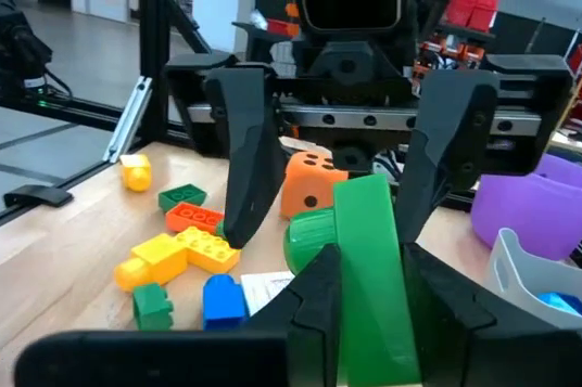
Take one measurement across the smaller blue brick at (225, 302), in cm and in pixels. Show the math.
Real size ≈ 3.2 cm
Edge pixels: (203, 302), (244, 302)
Size in pixels = 244 - 203 = 41 px
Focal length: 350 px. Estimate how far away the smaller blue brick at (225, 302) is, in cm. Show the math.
Distance from the camera = focal length · real size / size in pixels = 350 · 3.2 / 41 = 27.3 cm
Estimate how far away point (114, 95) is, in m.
2.830
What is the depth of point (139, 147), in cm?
57.1
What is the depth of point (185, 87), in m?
0.179
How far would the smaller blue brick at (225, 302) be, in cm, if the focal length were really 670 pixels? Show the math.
Distance from the camera = focal length · real size / size in pixels = 670 · 3.2 / 41 = 52.3 cm
